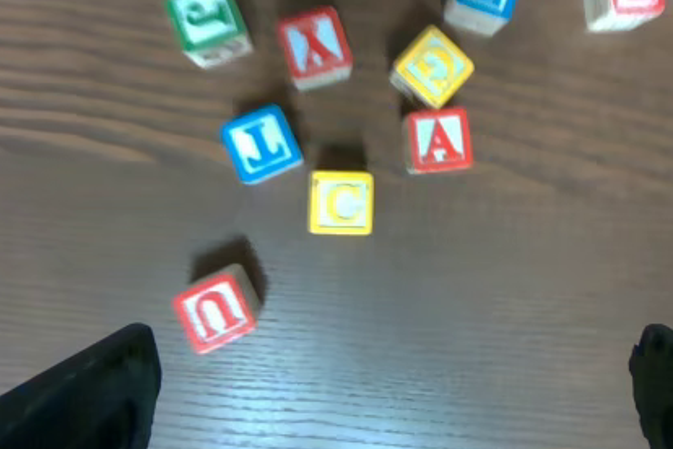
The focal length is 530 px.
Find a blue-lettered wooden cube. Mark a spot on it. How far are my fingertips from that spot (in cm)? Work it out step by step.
Where the fingertips would meet: at (387, 355), depth ~ 9.5 cm
Blue-lettered wooden cube: at (260, 142), depth ~ 25.3 cm
Ahead = object depth - fingertip depth = 25.3 - 9.5 = 15.8 cm
Right of the fingertips ~ -6.2 cm
Down from the fingertips ~ -4.6 cm
Total distance = sqrt(ahead**2 + right**2 + down**2) = sqrt(15.8**2 + (-6.2)**2 + (-4.6)**2) = 17.6 cm
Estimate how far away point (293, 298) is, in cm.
28.3
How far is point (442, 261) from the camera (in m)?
0.293
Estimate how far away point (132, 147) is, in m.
0.275
